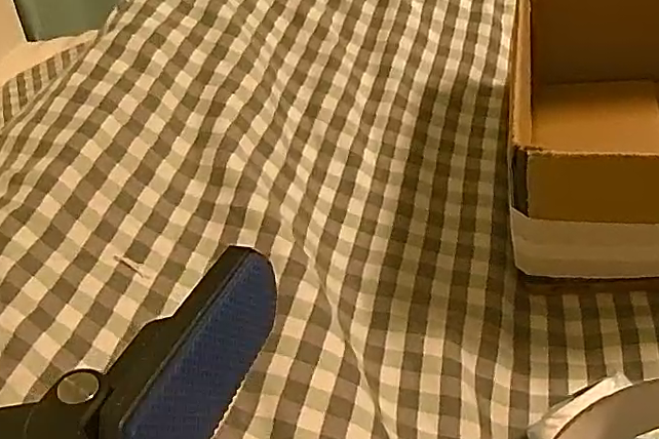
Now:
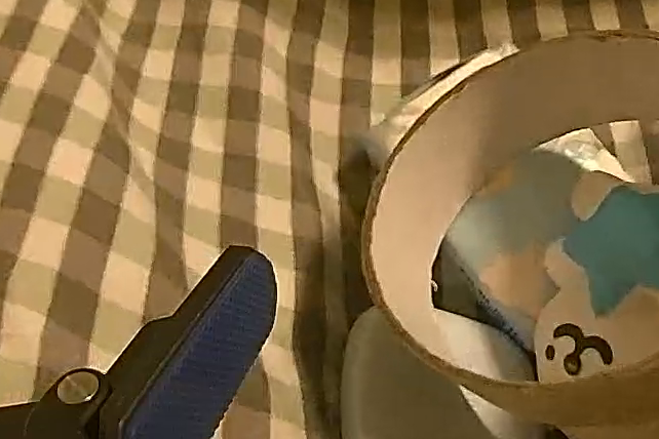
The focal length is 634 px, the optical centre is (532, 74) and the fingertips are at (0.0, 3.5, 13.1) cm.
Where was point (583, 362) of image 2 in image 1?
out of view
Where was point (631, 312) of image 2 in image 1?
out of view
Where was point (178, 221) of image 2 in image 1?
out of view
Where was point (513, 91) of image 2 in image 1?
[621, 410]
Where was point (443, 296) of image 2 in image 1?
out of view
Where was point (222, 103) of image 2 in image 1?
[436, 404]
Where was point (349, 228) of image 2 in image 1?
out of view
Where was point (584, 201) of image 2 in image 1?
out of view
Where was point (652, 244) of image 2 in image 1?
out of view
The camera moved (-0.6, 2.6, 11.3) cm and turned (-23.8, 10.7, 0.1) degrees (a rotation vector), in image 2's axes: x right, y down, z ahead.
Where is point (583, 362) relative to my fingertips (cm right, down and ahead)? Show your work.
Same point in image 1: out of view, so can't triangulate
Estimated depth ~ 11.7 cm
Right of the camera ~ 1.0 cm
Down from the camera ~ 5.8 cm
From the fingertips = (right, down, depth) - fingertips = (1.0, 5.8, 11.7) - (0.0, 3.5, 13.1) = (1.0, 2.3, -1.4) cm
Between the fingers? no
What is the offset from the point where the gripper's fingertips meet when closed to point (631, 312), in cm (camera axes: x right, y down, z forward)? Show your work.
Same point in image 1: out of view, so can't triangulate
Estimated depth ~ 11.5 cm
Right of the camera ~ 1.9 cm
Down from the camera ~ 4.6 cm
From the fingertips = (right, down, depth) - fingertips = (1.9, 4.6, 11.5) - (0.0, 3.5, 13.1) = (1.9, 1.1, -1.6) cm
Between the fingers? yes
